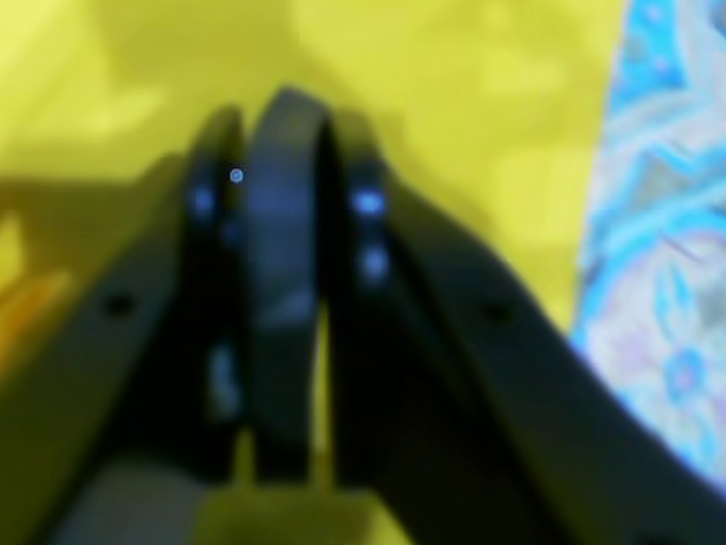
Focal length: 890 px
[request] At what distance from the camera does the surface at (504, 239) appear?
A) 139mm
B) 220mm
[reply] B
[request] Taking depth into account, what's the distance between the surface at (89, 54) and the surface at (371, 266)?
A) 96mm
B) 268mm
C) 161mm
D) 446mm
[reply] A
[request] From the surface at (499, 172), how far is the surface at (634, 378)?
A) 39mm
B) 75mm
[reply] B
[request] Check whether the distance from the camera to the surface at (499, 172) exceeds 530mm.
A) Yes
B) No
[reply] B
